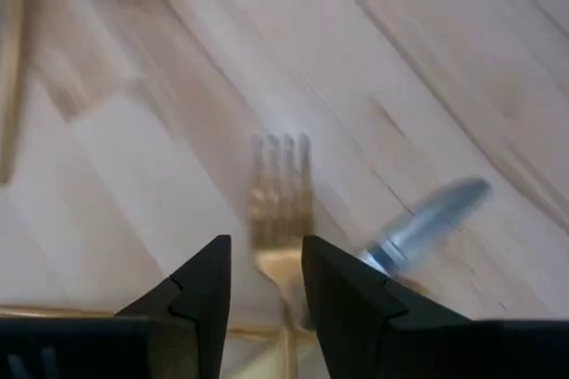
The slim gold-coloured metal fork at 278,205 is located 5.3 centimetres from the end effector's fingertips.
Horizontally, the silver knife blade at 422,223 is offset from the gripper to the right.
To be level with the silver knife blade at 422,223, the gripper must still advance 4.5 centimetres.
